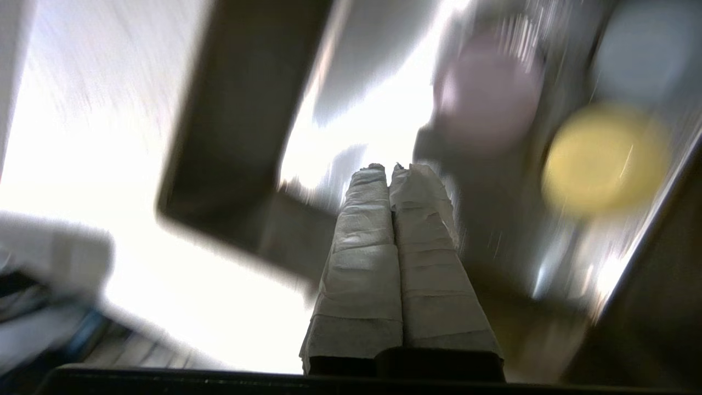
Tell me: the spot at (x=132, y=215) or the spot at (x=590, y=146), which is nearer the camera?
Answer: The nearer one is the spot at (x=132, y=215).
How far from the camera would you say the spot at (x=205, y=221) is?
Answer: Roughly 33.1 centimetres from the viewpoint.
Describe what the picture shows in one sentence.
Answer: A gripper with two tape-wrapped fingers is held over a blurry, shiny metal sink area with a few round, coloured objects in it.
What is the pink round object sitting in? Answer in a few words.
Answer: A shiny metal basin
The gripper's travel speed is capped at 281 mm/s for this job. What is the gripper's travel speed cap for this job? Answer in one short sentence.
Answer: The travel speed is capped at 281 mm/s.
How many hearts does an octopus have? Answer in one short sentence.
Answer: An octopus has three hearts.
How far is the pink bowl at (x=487, y=93) from me, looking through this camera?
Answer: 44.7 centimetres or so.
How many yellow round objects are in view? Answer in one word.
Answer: One
